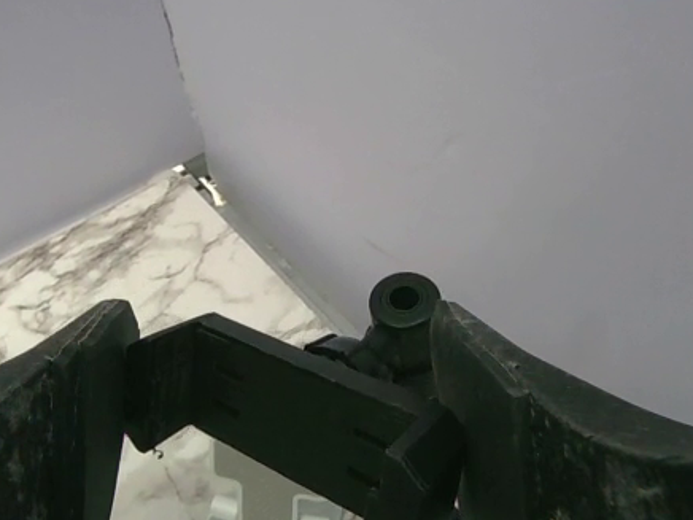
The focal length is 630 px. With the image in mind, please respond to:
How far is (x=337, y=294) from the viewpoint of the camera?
50.2 centimetres

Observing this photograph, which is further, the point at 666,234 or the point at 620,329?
the point at 620,329

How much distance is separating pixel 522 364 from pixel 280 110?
36.3 centimetres

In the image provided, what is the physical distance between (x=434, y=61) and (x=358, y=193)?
0.14 metres

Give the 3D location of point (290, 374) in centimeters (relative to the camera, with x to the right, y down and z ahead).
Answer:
(-1.2, 2.4, 13.1)

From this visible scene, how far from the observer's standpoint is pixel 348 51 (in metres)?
0.33

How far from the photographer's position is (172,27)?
51.6 centimetres

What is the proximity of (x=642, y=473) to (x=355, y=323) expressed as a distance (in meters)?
0.43

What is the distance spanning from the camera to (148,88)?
0.54 metres

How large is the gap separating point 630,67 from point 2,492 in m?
0.22

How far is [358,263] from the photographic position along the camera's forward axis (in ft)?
1.51

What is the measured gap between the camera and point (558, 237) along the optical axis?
0.28m

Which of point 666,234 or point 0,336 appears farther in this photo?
point 0,336

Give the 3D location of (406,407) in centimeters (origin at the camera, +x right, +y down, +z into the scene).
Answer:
(1.1, 2.8, 11.9)

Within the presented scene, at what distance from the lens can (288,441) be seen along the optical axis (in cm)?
13.4

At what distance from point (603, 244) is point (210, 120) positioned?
39.3cm

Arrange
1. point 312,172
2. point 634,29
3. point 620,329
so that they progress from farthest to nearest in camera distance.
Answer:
point 312,172 > point 620,329 > point 634,29

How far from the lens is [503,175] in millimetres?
290

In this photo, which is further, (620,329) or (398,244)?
(398,244)

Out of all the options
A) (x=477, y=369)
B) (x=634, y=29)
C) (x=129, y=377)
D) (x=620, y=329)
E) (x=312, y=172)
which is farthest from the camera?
(x=312, y=172)

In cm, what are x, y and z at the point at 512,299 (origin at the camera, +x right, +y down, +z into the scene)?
(8.7, 2.1, 33.3)

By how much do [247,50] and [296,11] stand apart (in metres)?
0.09

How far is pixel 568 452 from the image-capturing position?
2.97 inches
